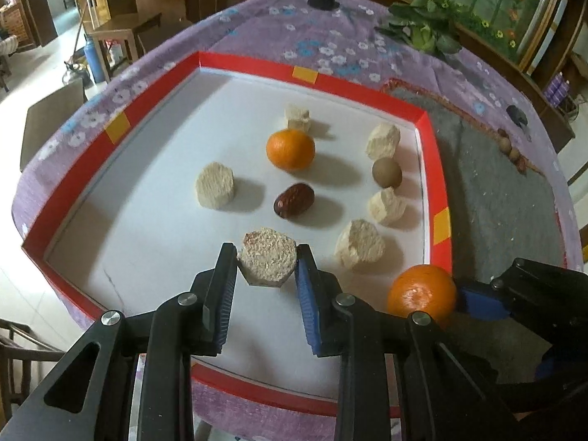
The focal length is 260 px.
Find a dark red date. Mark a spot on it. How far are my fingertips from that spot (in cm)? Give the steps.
Where the fingertips would meet: pixel (263, 258), depth: about 13.1 cm
Dark red date: pixel (293, 200), depth: about 15.5 cm
Forward = object depth - fingertip depth = 15.5 - 13.1 = 2.4 cm
Right of the fingertips: about 1.8 cm
Down from the fingertips: about -2.9 cm
Total distance = sqrt(forward^2 + right^2 + down^2) = sqrt(2.4^2 + 1.8^2 + (-2.9)^2) = 4.2 cm
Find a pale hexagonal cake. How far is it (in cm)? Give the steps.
Location: (266, 261)
Opposite edges: (237, 255), (296, 259)
Size in pixels = sqrt((296 - 237)^2 + (259 - 255)^2) = 59 px
Actual size: about 2.6 cm
Depth = focal length * actual size / size in pixels = 260 * 2.6 / 59 = 11.5 cm
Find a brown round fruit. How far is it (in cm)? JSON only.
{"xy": [386, 172], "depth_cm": 17.3}
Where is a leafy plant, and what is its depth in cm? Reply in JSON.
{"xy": [425, 27], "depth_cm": 34.0}
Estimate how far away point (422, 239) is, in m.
0.163
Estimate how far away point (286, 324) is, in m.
0.128
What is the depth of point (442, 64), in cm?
35.3
